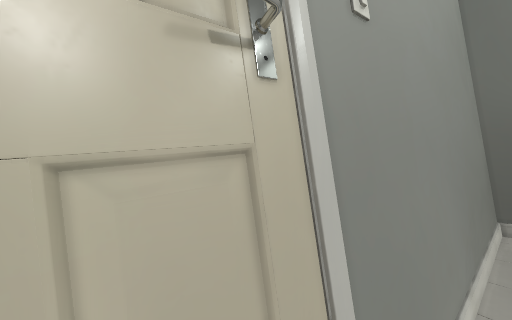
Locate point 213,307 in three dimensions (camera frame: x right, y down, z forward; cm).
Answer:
(-5.5, 19.1, 23.8)

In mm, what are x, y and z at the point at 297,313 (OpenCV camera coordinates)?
(69, 255, 304)

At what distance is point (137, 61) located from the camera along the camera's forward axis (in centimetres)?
21.6

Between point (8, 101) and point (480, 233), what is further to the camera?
point (480, 233)

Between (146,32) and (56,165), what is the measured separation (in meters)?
0.178

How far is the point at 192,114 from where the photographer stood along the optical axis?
0.802 feet

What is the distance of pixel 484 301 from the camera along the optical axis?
0.862 m

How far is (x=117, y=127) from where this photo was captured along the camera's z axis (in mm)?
200

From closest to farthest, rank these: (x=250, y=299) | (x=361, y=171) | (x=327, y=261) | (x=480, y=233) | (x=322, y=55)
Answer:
(x=250, y=299), (x=327, y=261), (x=322, y=55), (x=361, y=171), (x=480, y=233)

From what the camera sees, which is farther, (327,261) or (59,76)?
(327,261)

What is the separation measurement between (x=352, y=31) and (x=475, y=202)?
1312 millimetres

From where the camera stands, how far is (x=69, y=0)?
7.43 inches

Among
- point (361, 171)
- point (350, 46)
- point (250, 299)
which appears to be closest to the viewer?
point (250, 299)

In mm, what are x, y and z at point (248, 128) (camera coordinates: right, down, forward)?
(-12, -50, 289)

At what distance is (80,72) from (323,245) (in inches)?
16.69

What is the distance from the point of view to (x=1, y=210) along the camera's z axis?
152mm

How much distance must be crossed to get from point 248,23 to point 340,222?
0.401 metres

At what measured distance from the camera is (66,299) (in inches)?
6.79

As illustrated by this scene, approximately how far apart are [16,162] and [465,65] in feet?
7.207

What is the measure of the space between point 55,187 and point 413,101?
967 mm

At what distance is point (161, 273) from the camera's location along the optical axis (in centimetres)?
21.1

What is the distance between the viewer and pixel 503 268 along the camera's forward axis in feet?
3.445

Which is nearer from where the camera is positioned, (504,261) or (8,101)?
(8,101)
